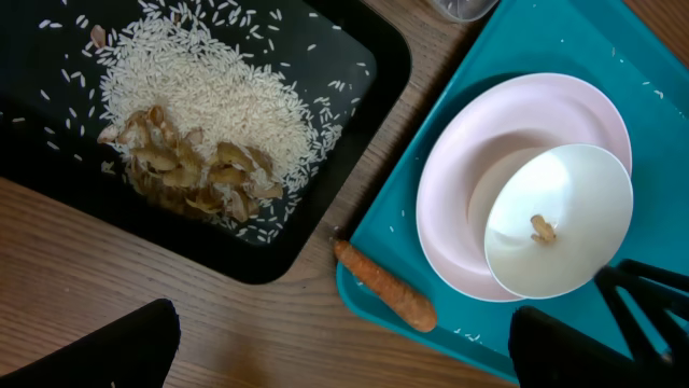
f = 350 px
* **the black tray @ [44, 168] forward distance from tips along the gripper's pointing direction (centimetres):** 13.3
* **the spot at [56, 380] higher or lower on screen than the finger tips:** lower
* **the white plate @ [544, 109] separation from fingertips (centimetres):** 24.9
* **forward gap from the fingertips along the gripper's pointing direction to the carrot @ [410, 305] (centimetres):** 13.8
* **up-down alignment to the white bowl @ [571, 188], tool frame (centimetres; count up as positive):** -4.9
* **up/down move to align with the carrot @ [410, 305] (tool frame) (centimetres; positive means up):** -12.7
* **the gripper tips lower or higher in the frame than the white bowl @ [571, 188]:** lower
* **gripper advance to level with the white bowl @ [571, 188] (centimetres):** 18.9
